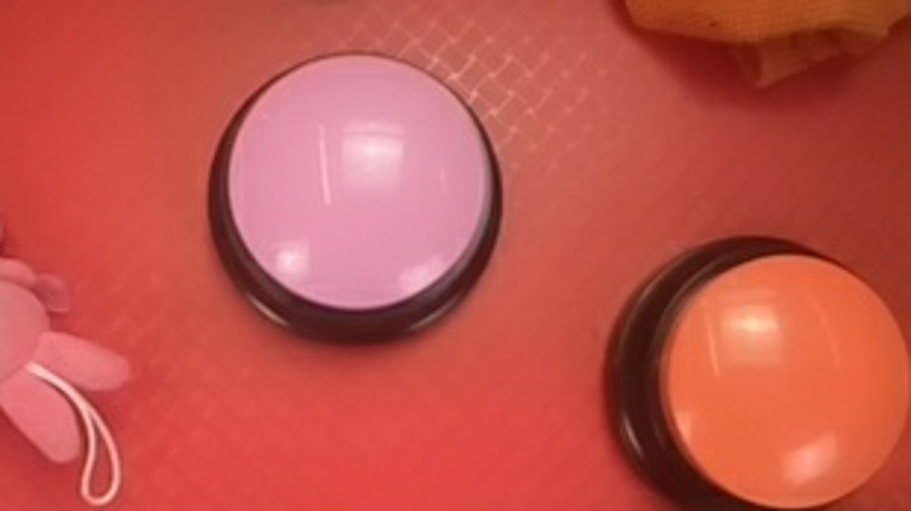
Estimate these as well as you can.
If you spun the picture half a turn, which of the orange button located at (x=771, y=380) or the pink button located at (x=354, y=183) would sit lower in the frame?
1: the orange button 2: the pink button

2

Is the orange button located at (x=771, y=380) lost if only the right half of the frame is kept?
1: yes 2: no

2

If a scanner moves across this frame right to left, which of the pink button located at (x=354, y=183) or the orange button located at (x=771, y=380) gets scanned earlier?
1: the pink button 2: the orange button

2

